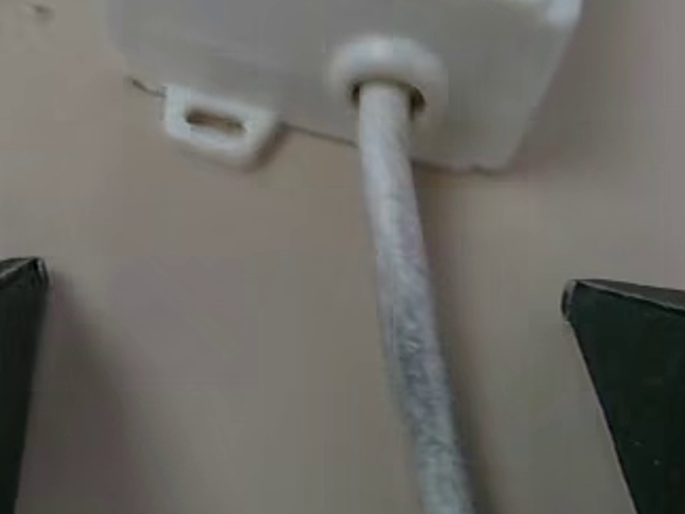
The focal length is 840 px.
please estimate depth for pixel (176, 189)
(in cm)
About 11.9 centimetres
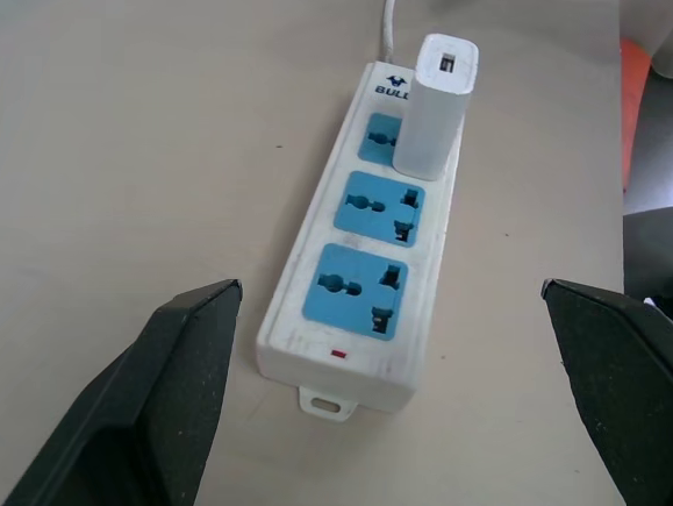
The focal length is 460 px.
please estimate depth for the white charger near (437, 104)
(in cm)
About 16.6 centimetres
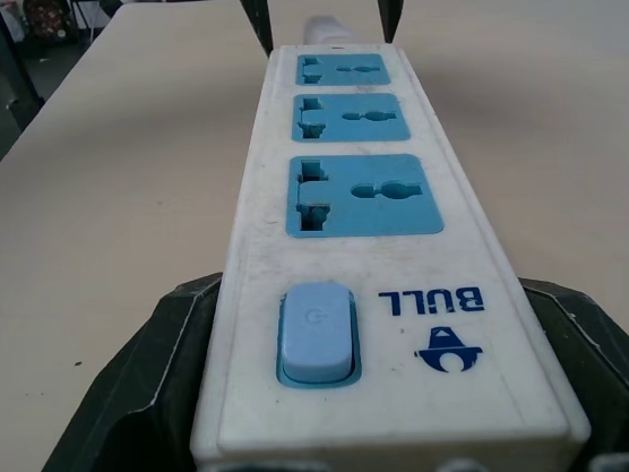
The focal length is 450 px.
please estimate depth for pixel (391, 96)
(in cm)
About 14.5 centimetres
